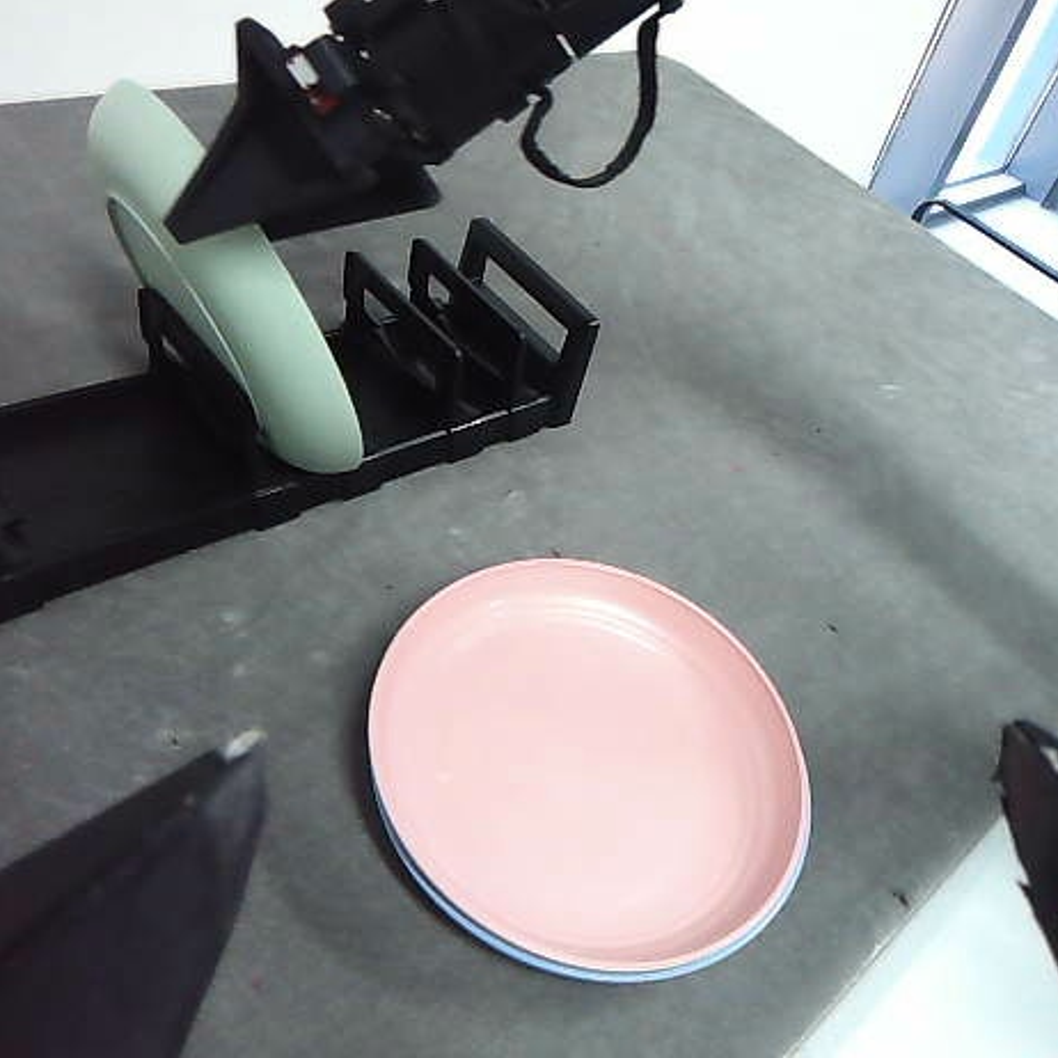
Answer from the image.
need width of the pink plate
Measure in m. Leave out the unit.
0.200
camera to the pink plate distance pls
Measure in m. Leave out the unit.
0.486
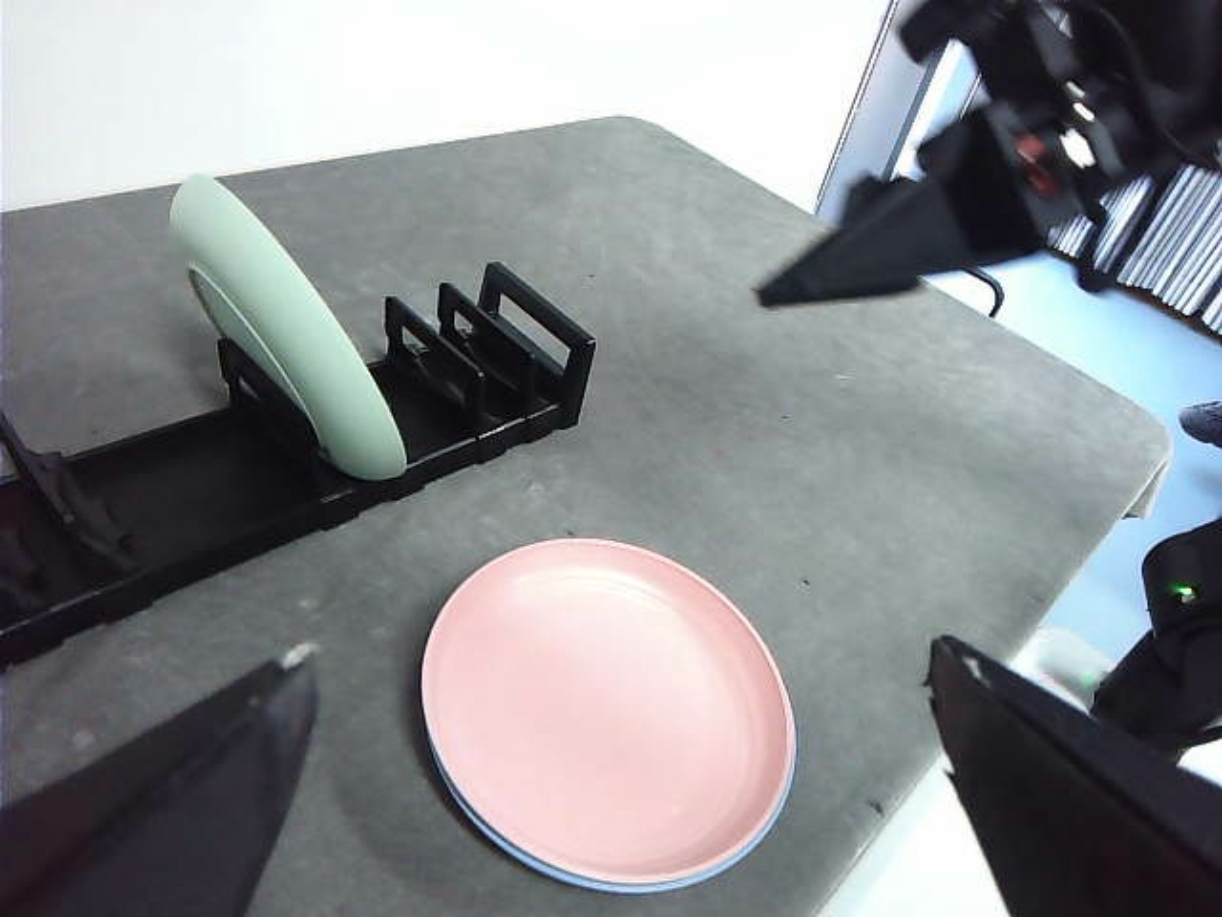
camera to the rack distance pls
Measure in m. Leave out the unit.
0.492
